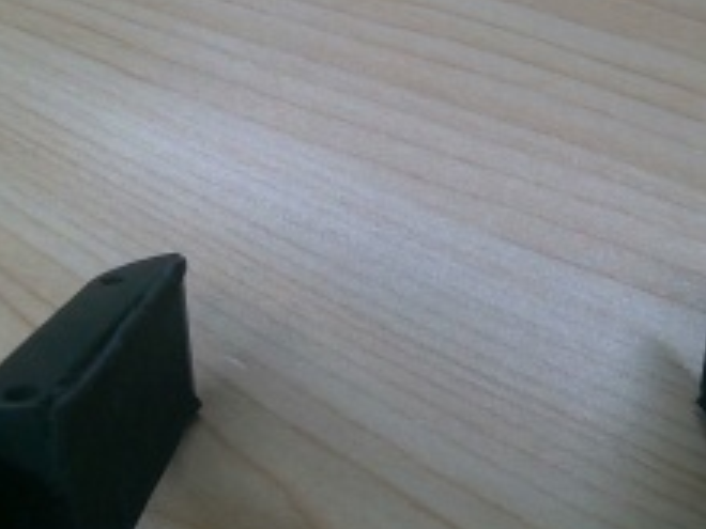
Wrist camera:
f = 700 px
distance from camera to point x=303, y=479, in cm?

13.4

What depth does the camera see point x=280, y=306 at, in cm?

14.9

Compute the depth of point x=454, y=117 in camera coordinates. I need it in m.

0.167

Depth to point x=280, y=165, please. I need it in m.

0.165

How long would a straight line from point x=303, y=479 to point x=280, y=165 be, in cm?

7.2

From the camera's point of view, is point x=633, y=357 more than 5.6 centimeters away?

Yes.

